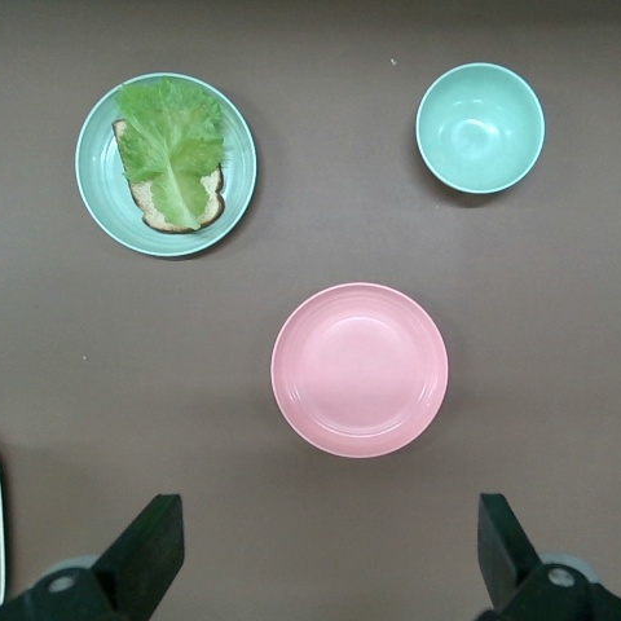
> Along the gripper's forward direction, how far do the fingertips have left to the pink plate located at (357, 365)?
16.3 inches
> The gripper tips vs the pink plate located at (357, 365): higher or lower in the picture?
lower
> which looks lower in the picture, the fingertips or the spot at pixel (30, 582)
the spot at pixel (30, 582)
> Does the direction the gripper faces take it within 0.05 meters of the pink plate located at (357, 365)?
yes
